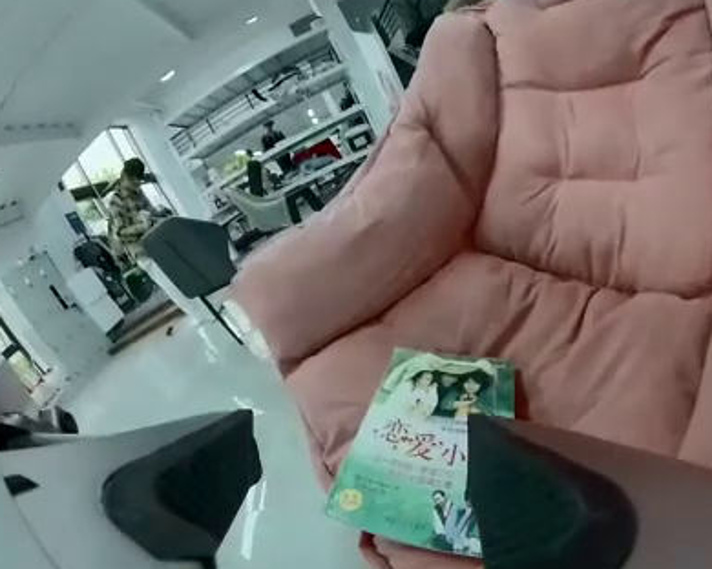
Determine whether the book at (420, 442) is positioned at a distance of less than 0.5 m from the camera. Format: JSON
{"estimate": true}
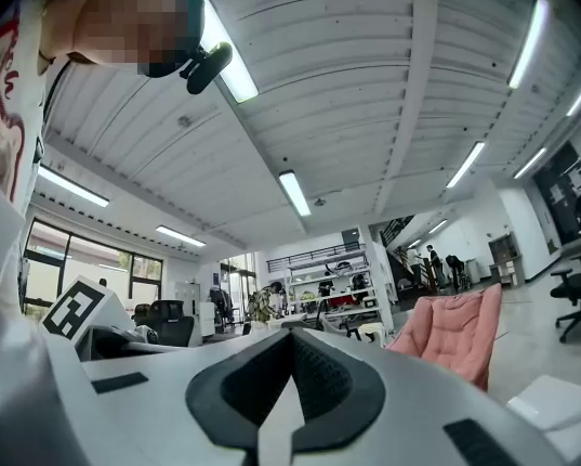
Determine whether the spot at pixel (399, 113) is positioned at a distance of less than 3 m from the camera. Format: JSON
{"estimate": true}
